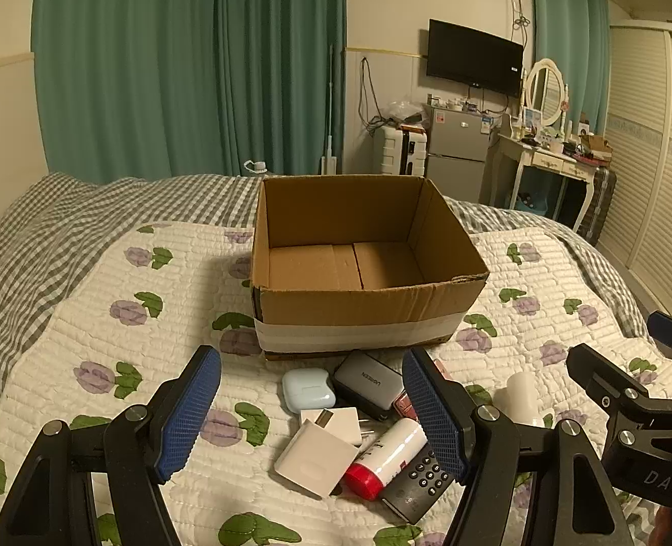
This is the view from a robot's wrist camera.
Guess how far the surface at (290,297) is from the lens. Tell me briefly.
I'd estimate 0.23 meters.

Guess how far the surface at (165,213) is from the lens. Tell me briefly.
Around 0.46 meters.

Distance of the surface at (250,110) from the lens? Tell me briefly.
Somewhere near 1.97 meters.

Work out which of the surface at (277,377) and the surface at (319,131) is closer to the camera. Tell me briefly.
Should be the surface at (277,377).

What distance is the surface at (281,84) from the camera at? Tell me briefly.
Close to 1.89 meters.

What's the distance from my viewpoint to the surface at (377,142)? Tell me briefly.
1.82 meters.

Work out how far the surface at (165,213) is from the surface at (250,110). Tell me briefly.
roughly 1.88 meters

